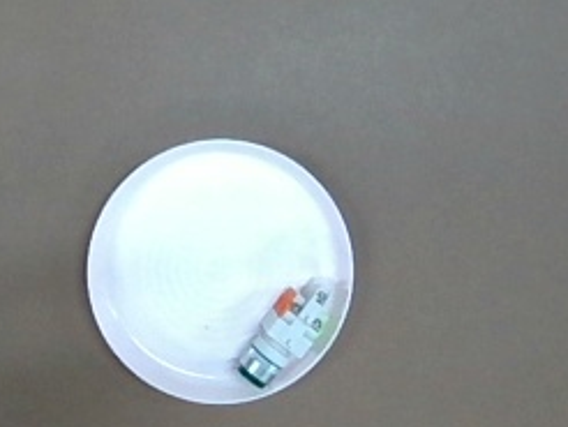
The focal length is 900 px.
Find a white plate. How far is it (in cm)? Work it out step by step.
Position in the image: (218, 227)
Edge pixels: (88, 272), (352, 272)
Size in the image = 352 - 88 = 264 px
Actual size ≈ 18.4 cm
Distance from the camera = focal length × actual size / size in the image = 900 × 18.4 / 264 = 62.7 cm
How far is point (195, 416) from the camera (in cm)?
64.1
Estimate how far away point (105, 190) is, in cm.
63.3
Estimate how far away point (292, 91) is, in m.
0.632
